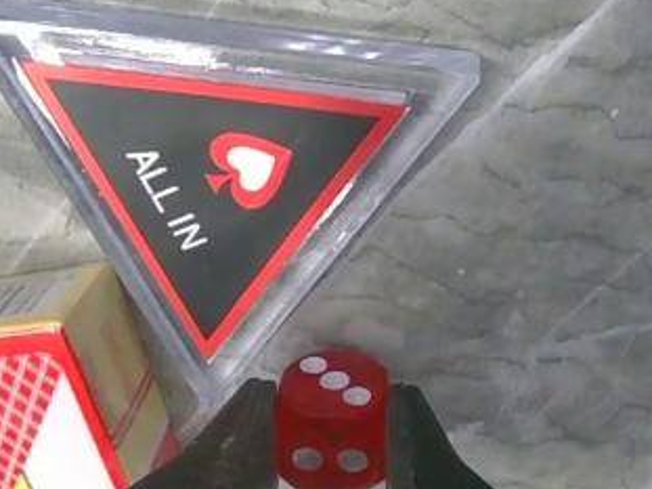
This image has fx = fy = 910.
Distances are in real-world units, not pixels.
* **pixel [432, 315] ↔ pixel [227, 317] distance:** 0.034 m
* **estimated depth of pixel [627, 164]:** 0.134 m
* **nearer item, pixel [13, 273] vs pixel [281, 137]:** pixel [281, 137]
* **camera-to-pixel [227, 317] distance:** 0.145 m
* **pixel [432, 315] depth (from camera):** 0.151 m
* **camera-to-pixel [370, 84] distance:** 0.130 m
